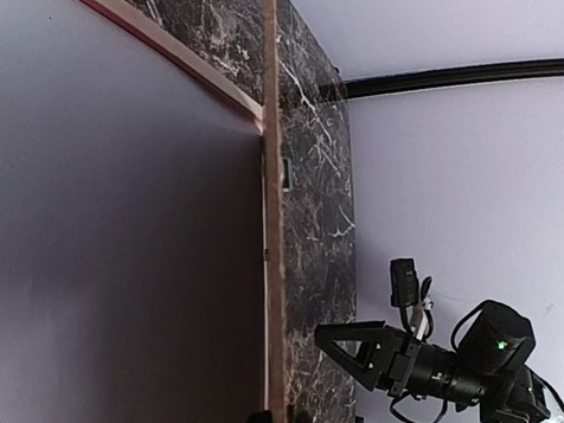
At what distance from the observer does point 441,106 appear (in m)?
0.824

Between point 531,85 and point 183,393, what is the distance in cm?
88.5

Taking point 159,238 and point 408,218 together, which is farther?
point 408,218

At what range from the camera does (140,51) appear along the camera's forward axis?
245mm

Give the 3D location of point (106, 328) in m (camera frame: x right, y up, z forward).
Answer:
(-0.096, -0.064, 0.203)

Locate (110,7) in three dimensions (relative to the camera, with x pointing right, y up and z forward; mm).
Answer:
(-105, 127, 215)

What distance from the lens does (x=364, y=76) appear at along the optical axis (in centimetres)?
85.7

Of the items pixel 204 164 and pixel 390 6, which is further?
pixel 390 6

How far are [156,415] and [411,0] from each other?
0.664 meters

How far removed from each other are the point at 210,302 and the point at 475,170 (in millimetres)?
674

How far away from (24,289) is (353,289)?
0.646 m

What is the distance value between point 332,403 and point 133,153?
0.507 m

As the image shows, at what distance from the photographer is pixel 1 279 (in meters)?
0.147

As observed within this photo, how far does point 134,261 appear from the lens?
0.754ft

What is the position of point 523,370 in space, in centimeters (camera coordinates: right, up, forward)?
(28.4, -18.5, 39.5)

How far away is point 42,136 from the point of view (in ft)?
0.572

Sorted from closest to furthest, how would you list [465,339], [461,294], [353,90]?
[465,339] → [461,294] → [353,90]

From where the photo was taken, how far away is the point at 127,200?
9.01 inches

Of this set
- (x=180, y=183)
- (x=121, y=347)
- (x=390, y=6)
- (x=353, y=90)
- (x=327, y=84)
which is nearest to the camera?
(x=121, y=347)

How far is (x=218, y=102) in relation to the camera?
33.9cm

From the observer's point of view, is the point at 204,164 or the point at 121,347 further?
the point at 204,164

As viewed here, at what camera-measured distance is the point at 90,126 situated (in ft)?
0.672

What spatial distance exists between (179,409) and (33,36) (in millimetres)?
248
